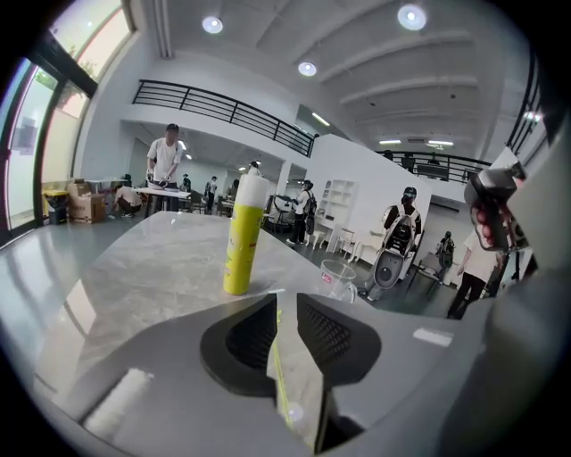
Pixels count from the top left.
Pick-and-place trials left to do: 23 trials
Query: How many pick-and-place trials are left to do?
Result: There are 23 trials left to do.
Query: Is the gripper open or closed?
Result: It is open.
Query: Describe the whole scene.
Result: A dark-fingered gripper faces a table holding a yellow bottle with a white top and a clear cup. Behind it is a large white room with a railed upper level, ceiling lights and glass doors on the left. Several people are standing or working around the room, some of them wearing equipment on their backs.
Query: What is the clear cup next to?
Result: The clear cup is next to a yellow bottle with a white top.
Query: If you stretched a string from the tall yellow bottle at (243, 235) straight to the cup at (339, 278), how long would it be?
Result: around 0.20 m
